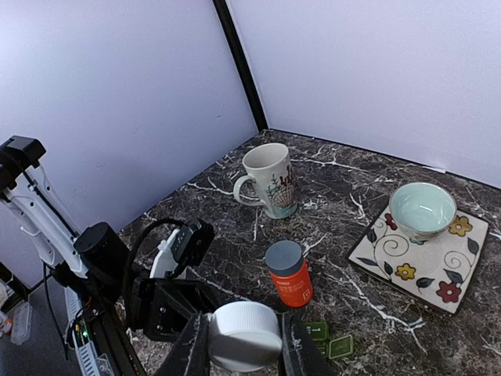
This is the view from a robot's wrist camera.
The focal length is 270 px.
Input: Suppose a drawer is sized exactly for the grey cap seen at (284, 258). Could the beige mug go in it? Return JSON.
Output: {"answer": "no"}
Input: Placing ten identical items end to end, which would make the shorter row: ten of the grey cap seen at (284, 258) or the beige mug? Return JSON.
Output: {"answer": "the grey cap"}
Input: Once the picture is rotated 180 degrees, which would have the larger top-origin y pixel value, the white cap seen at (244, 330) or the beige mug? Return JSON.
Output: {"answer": "the beige mug"}
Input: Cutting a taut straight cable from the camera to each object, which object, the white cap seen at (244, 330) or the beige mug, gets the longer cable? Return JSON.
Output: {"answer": "the beige mug"}
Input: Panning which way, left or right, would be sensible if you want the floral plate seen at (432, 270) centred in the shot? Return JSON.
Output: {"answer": "right"}
